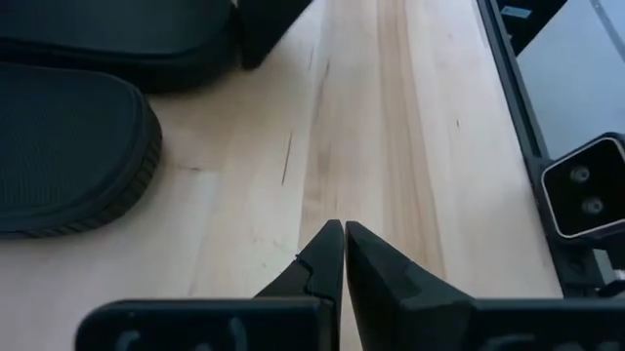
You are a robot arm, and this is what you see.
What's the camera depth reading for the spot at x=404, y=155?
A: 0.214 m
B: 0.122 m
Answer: A
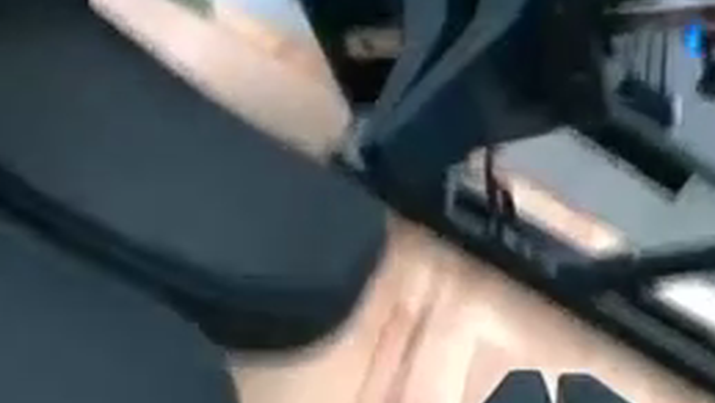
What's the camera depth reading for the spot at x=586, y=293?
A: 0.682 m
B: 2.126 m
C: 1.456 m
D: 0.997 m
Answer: A
